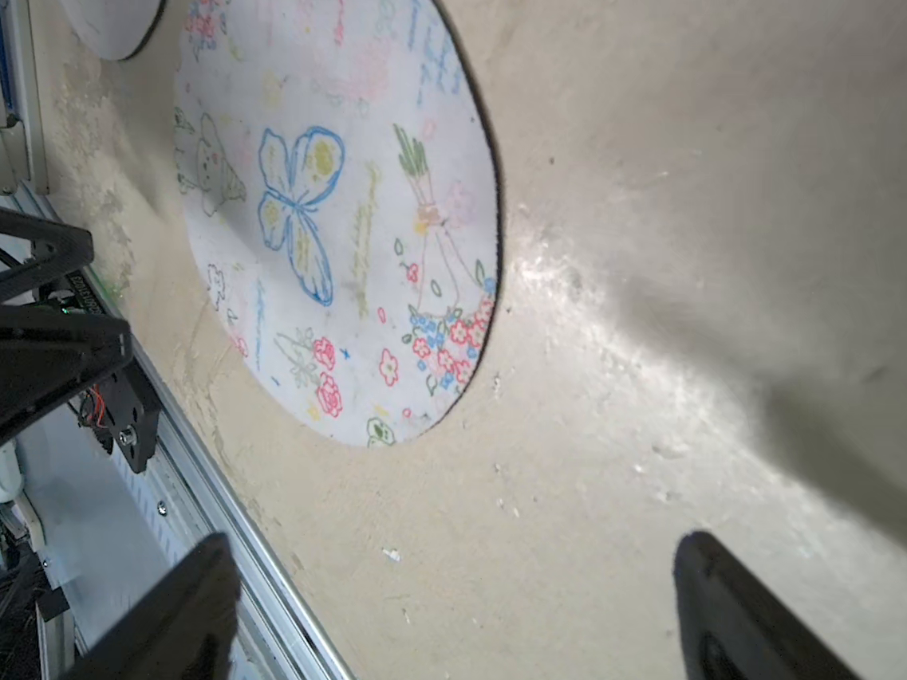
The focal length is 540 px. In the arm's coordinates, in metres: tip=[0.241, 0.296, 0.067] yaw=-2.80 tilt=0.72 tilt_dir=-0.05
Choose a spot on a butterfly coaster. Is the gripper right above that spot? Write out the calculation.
Butterfly coaster: at (339, 181)
Spot straight below the gripper: (596, 442)
Offset right in the image ~ -0.096 m
Offset up in the image ~ 0.058 m
Image right, in the arm's axes = (cos(yaw), sin(yaw)) = (cos(-2.80), sin(-2.80)) = (-0.942, -0.335)
Image up, in the arm's axes = (-sin(yaw), cos(yaw)) = (0.335, -0.942)
Move = offset right * image right + offset up * image up = -0.096 * (-0.942, -0.335) + 0.058 * (0.335, -0.942) = (0.110, -0.022) m
New position = tip + move = (0.241, 0.296) + (0.110, -0.022) = (0.351, 0.274) m
Distance to move = sqrt(0.110**2 + (-0.022)**2) = 0.112 m
Lined up (within 0.02 m)? 0.112 >= 0.02, so no
